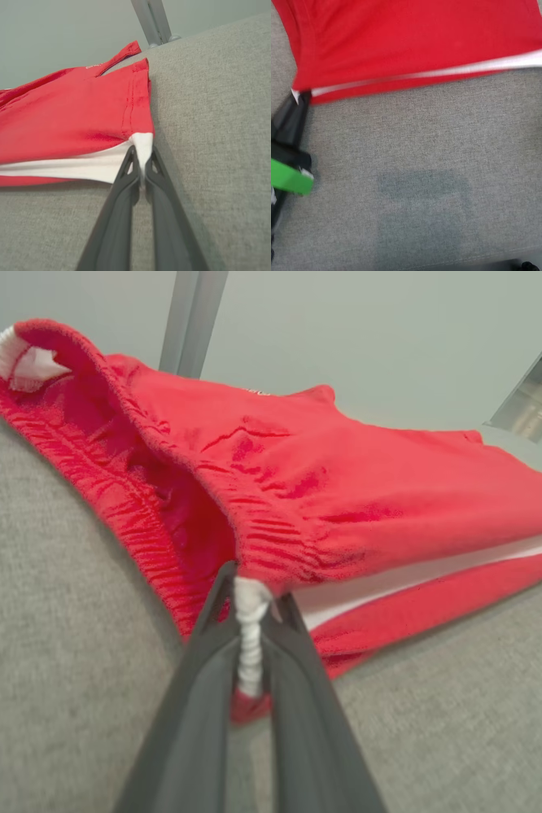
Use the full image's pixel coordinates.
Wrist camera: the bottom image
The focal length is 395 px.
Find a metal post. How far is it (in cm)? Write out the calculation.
Pixel: (192, 312)
Edge pixels: (168, 315), (213, 325)
Apparent size = sqrt((213 - 168)**2 + (325 - 315)**2) = 46 px
True size ~ 6.5 cm
Distance from the camera = focal length * true size / apparent size = 395 * 6.5 / 46 = 55.8 cm
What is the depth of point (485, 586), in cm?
17.2
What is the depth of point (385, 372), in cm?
75.9
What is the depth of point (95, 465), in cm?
15.6
